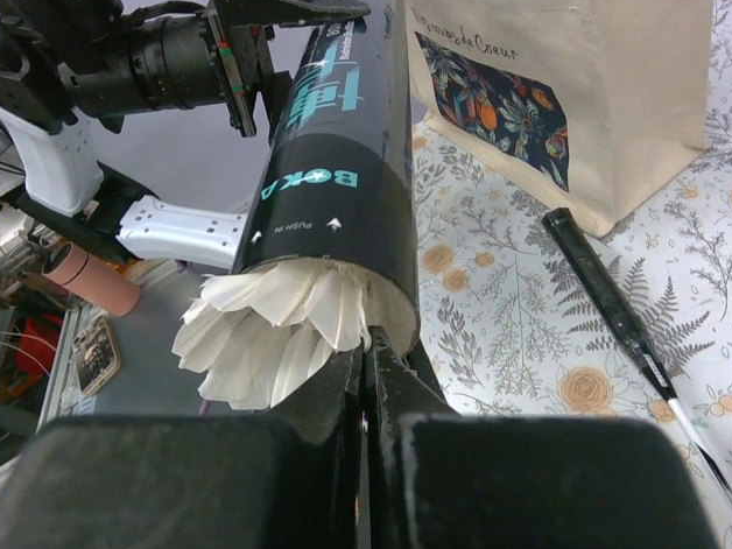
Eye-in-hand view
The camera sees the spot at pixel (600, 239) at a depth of 453 mm.
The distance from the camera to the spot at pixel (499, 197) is 542 mm.
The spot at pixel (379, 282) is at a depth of 141 mm.
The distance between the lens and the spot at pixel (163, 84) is 301 mm.
